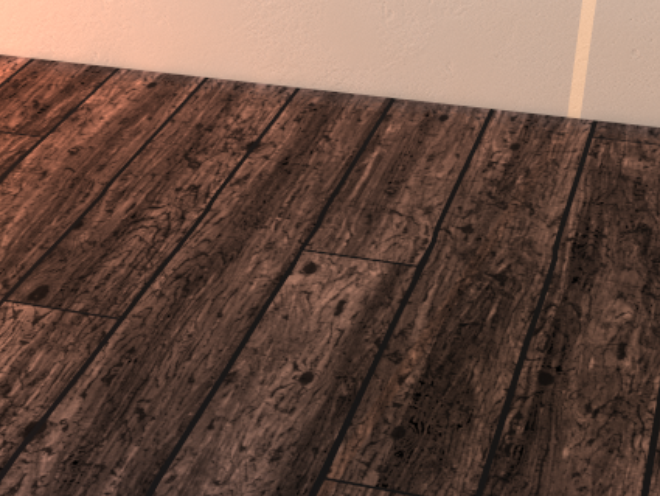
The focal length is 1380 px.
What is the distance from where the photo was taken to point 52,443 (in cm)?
194

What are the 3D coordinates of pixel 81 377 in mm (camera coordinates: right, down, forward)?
(-379, 197, 2078)

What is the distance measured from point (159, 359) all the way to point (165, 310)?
14 cm

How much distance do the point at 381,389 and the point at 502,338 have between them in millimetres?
239

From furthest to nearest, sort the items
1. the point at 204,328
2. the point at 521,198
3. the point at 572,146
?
the point at 572,146, the point at 521,198, the point at 204,328

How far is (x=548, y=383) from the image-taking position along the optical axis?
6.81ft

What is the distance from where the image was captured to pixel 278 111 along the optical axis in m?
2.92

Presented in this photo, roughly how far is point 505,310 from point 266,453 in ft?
1.73

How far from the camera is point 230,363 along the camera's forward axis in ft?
6.94

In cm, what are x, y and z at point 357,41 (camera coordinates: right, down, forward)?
(6, -43, 293)

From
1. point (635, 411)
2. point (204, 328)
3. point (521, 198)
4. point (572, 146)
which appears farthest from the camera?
point (572, 146)

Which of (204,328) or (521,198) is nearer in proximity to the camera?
(204,328)

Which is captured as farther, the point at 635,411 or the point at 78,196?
the point at 78,196

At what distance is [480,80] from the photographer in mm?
2901

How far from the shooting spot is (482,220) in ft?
8.23

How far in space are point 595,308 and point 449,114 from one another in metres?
0.77

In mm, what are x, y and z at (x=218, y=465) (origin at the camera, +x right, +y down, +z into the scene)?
(-156, 303, 1902)

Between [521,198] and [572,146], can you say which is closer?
[521,198]

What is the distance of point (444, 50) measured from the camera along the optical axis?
2886 mm

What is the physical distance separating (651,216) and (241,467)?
101 centimetres

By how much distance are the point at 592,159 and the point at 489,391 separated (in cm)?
82

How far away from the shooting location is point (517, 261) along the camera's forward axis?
2.38m

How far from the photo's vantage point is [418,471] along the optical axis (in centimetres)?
190
